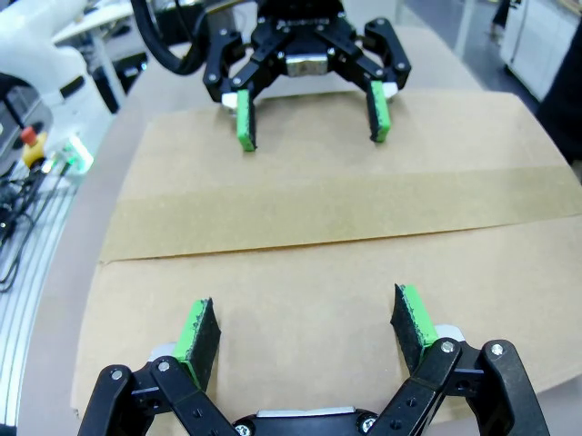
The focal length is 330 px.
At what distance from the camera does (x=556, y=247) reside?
5.78 inches

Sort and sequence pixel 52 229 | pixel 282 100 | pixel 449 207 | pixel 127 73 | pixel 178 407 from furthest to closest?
1. pixel 127 73
2. pixel 52 229
3. pixel 282 100
4. pixel 449 207
5. pixel 178 407

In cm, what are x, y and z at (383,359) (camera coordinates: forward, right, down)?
(12.8, 3.9, 5.7)

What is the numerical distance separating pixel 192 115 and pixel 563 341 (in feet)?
0.966

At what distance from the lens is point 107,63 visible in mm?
1396

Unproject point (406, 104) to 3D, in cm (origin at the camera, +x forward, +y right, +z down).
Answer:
(23.4, 9.0, -9.3)

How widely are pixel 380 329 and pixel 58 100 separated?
2.196ft

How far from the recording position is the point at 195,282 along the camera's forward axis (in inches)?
6.24

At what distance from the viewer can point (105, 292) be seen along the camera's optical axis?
0.515 ft

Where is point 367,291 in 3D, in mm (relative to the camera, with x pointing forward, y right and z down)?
(148, 35, 31)

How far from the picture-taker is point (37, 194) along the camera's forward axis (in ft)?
1.875

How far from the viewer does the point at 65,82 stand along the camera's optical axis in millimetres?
475

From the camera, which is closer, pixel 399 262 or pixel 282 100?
pixel 399 262

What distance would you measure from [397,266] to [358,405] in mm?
69

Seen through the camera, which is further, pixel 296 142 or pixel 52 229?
pixel 52 229

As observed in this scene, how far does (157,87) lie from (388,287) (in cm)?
53.4

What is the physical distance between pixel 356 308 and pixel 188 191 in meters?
0.121

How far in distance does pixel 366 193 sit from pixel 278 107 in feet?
0.378

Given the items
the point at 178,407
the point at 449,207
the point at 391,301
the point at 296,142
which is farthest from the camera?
the point at 296,142

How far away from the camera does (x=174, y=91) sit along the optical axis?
0.495 metres

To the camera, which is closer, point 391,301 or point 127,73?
point 391,301

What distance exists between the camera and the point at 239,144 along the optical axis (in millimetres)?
217

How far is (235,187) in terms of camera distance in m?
0.194
